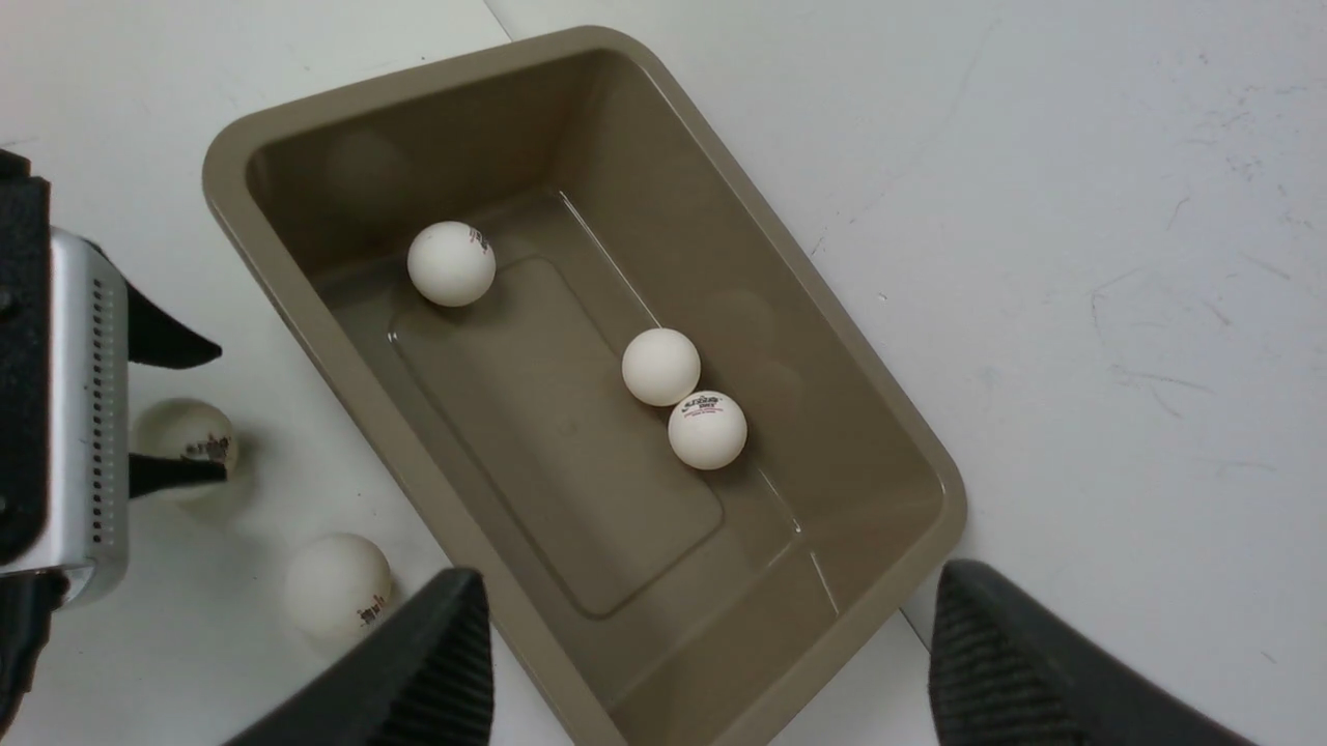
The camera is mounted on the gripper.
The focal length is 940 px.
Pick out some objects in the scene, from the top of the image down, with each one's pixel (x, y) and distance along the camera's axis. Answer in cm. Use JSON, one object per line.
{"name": "white ping pong ball", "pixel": [450, 263], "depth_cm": 43.5}
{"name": "white ping pong ball", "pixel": [660, 367], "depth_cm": 46.9}
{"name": "white ping pong ball", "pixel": [707, 430], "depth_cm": 46.3}
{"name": "white ping pong ball", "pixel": [337, 586], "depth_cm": 35.8}
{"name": "brown plastic bin", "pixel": [651, 600], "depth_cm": 45.0}

